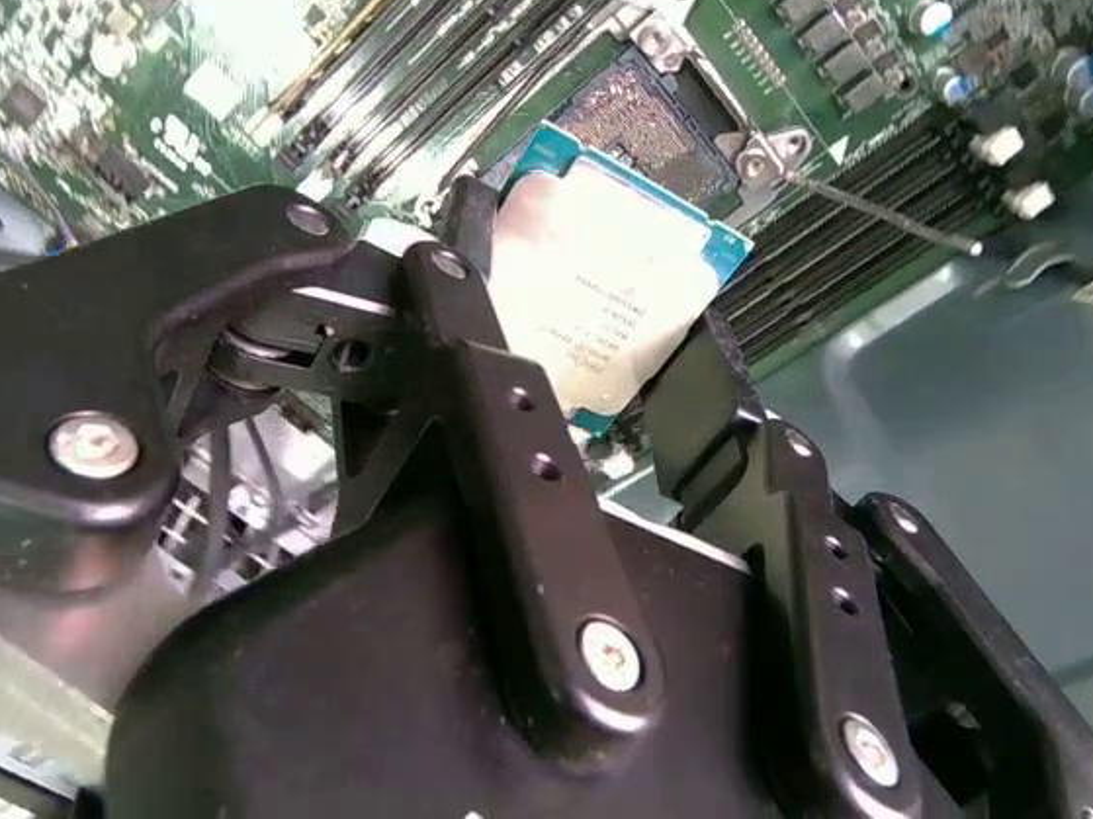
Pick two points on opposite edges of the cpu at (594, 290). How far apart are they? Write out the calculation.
Real size: about 4.3 cm
Opposite edges: (491, 227), (681, 343)
Apparent size = sqrt((681 - 491)^2 + (343 - 227)^2) = 223 px
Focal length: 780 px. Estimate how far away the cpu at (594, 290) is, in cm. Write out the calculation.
Distance = focal length * real size / apparent size = 780 * 4.3 / 223 = 15.0 cm
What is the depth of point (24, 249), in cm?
26.2
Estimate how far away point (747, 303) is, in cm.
25.0
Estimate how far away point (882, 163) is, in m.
0.224
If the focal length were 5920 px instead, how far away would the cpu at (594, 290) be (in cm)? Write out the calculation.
Distance = focal length * real size / apparent size = 5920 * 4.3 / 223 = 114.2 cm
